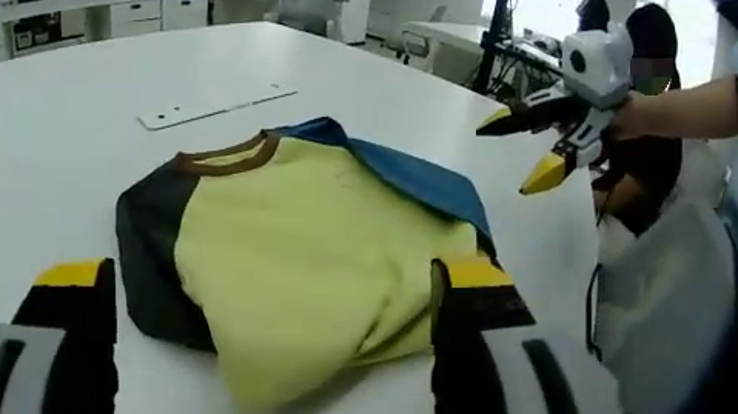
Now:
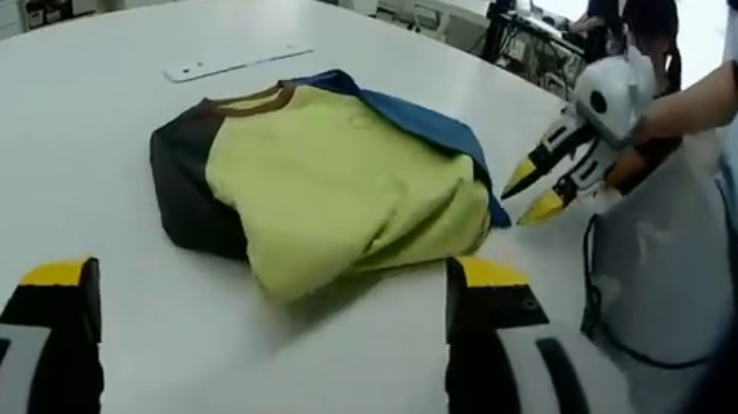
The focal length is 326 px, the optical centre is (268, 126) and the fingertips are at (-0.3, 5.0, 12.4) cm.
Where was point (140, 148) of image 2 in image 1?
[108, 214]
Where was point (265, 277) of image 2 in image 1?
[236, 392]
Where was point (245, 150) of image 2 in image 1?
[222, 218]
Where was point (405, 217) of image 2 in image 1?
[400, 309]
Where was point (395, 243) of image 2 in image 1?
[387, 341]
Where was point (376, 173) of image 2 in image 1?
[366, 247]
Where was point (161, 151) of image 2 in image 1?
[127, 220]
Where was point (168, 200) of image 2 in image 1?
[134, 279]
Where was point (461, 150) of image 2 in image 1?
[462, 216]
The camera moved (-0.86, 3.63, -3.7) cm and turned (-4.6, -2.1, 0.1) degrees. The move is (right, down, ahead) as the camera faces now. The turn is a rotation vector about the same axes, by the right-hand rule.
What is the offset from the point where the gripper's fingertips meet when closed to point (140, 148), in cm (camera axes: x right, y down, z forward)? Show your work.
Same point in image 1: (108, 214)
Lens distortion: too large to triangulate
Depth ~ 32.6 cm
Right of the camera ~ -13.6 cm
Down from the camera ~ 2.4 cm
From the fingertips = (right, down, depth) - fingertips = (-13.6, 2.4, 32.6) - (-0.3, 5.0, 12.4) = (-13.3, -2.6, 20.2) cm
Between the fingers? no
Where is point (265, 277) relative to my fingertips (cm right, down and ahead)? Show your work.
Same point in image 1: (236, 392)
Lens distortion: too large to triangulate
Depth ~ 16.2 cm
Right of the camera ~ -0.2 cm
Down from the camera ~ 8.2 cm
From the fingertips = (right, down, depth) - fingertips = (-0.2, 8.2, 16.2) - (-0.3, 5.0, 12.4) = (0.1, 3.2, 3.8) cm
Between the fingers? no
